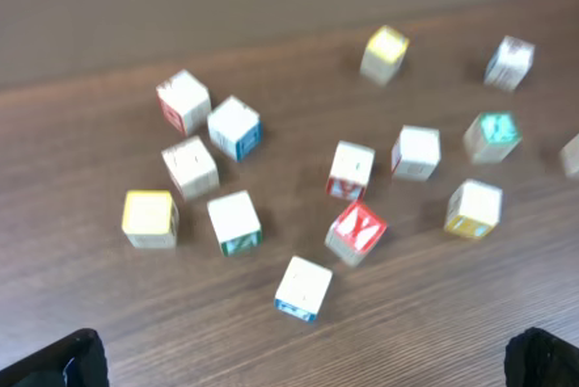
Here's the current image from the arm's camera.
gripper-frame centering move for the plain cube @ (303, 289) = 0.7 centimeters left, 10.2 centimeters down
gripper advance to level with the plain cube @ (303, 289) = 15.4 centimeters
